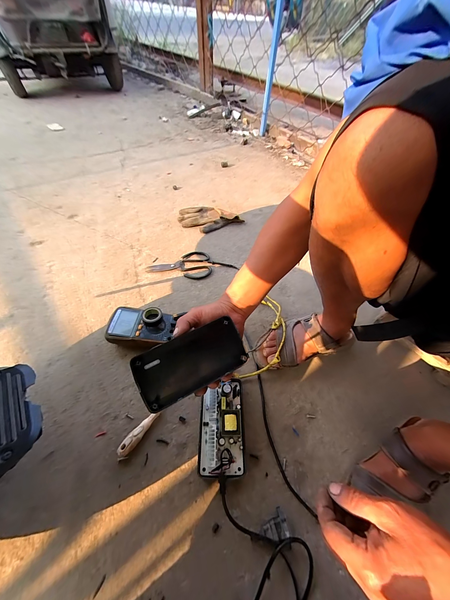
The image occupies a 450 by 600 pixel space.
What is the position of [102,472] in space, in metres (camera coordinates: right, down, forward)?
(-0.218, 0.306, 0.387)

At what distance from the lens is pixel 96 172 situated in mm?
990

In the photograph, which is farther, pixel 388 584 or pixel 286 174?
pixel 286 174

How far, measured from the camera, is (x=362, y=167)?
167 millimetres

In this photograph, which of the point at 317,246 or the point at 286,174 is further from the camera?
the point at 286,174

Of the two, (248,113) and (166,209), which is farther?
(248,113)

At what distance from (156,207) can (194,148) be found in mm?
610

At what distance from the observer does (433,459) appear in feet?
1.120

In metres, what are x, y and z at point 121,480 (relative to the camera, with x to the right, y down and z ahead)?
(-0.182, 0.317, 0.383)

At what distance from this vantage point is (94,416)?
0.440 meters

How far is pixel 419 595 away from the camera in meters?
0.180

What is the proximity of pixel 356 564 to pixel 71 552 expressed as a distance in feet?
1.307

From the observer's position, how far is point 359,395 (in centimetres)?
50.1

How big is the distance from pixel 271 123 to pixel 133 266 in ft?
4.251

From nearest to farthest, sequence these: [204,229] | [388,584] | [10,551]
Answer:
1. [388,584]
2. [10,551]
3. [204,229]

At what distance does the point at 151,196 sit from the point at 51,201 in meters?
0.372

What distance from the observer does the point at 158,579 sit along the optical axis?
32.1cm

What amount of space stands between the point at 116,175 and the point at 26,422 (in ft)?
3.460

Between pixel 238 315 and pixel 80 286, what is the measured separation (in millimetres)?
500

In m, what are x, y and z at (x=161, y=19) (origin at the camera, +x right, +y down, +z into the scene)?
(-0.383, -1.698, 1.323)

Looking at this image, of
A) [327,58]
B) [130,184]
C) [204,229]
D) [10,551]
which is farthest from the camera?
[327,58]

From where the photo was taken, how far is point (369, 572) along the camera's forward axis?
19.3 centimetres

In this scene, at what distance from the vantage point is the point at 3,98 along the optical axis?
1050mm
